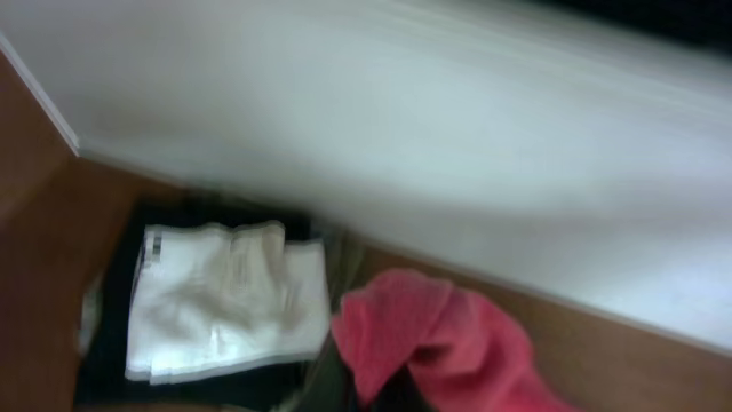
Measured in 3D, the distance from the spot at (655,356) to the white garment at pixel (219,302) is 0.674 meters.
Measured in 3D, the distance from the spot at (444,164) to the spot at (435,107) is 0.086 meters.
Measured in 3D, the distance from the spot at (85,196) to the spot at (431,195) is 0.541 meters.
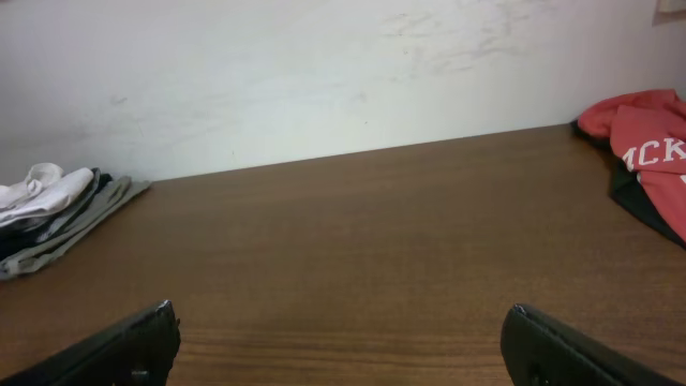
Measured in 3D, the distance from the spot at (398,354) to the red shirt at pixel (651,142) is 0.394 meters.
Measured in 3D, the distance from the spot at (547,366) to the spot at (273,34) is 0.582 meters.
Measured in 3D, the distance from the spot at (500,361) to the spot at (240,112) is 0.554 meters.
